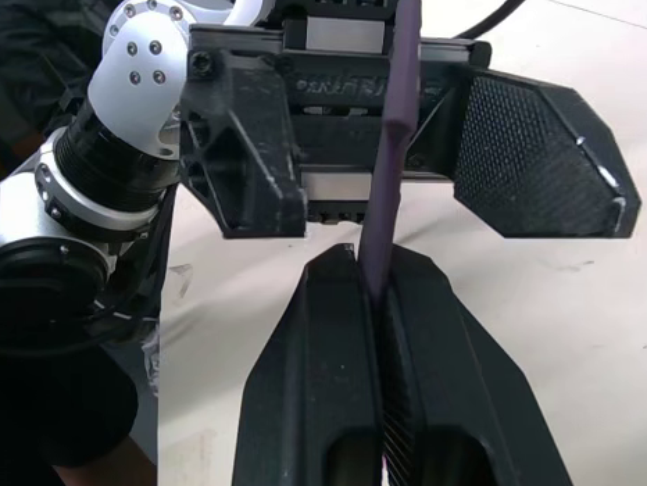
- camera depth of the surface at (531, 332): 9.5 in
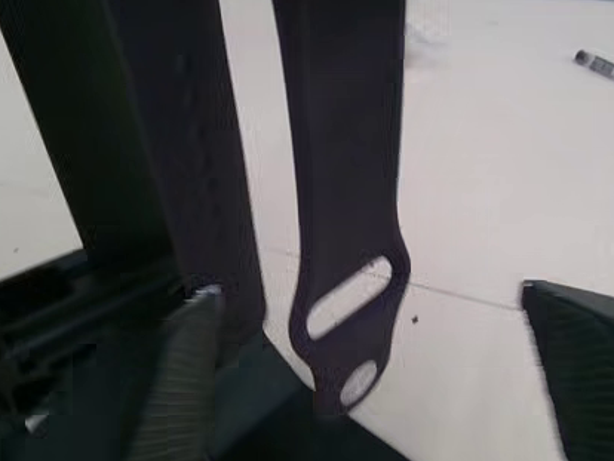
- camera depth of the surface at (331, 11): 2.8 in
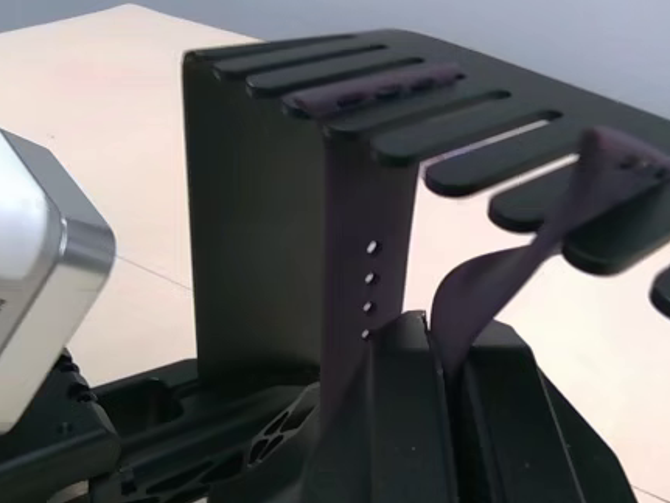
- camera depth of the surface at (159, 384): 6.1 in
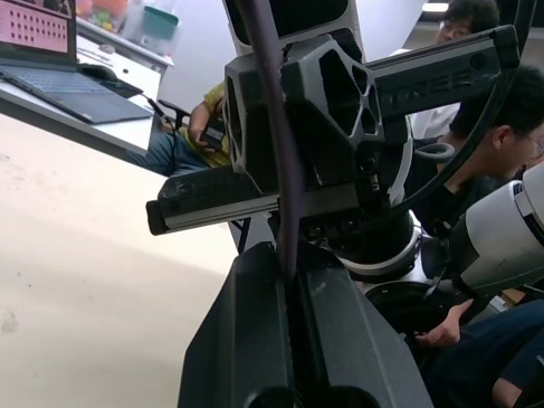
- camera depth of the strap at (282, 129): 2.9 in
